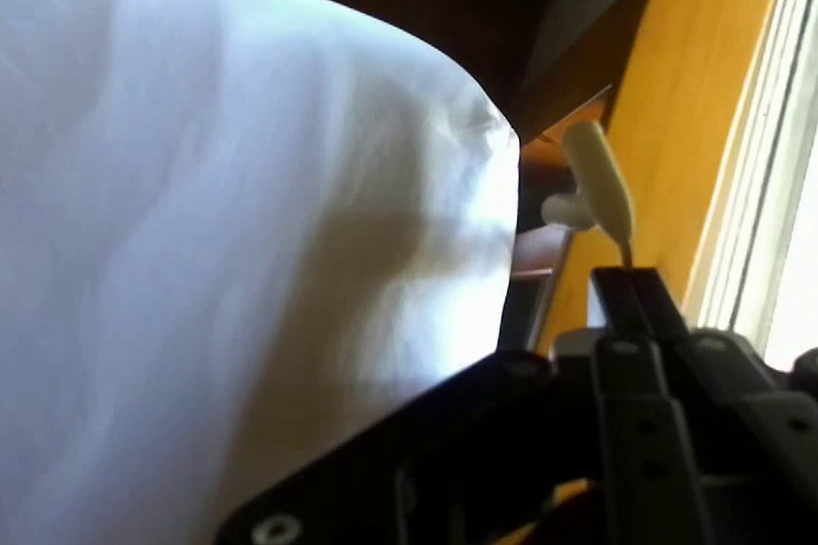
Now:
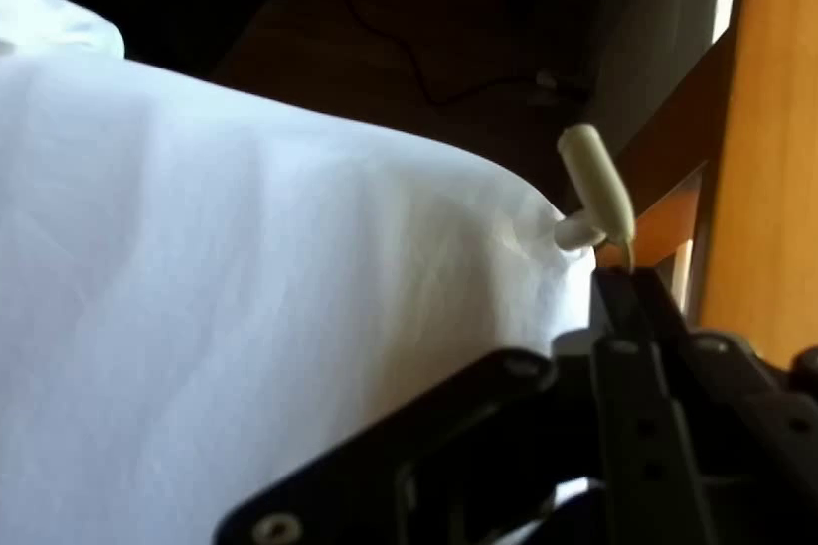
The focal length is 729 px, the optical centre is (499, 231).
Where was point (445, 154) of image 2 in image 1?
[397, 39]
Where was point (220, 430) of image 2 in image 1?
[171, 260]
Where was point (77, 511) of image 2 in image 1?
[44, 313]
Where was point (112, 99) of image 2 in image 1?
out of view
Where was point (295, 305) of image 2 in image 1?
[244, 161]
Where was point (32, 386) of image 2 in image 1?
[5, 204]
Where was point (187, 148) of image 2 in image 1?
[153, 4]
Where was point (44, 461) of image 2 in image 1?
[15, 268]
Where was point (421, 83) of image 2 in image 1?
out of view
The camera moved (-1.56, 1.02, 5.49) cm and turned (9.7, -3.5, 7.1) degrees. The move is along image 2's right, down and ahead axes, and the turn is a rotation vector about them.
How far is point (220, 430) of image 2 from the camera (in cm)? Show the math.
Same point in image 1: (171, 260)
Lens distortion: small
Without the rotation = (171, 260) rotated by (-9.7, 3.5, -7.1) degrees = (229, 421)
Disparity in x = 229 − 220 = 9 px, too small to triangulate
Depth by eye ≈ 33.4 cm
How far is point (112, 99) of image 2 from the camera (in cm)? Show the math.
Same point in image 1: out of view, so can't triangulate
Depth by eye ≈ 37.2 cm
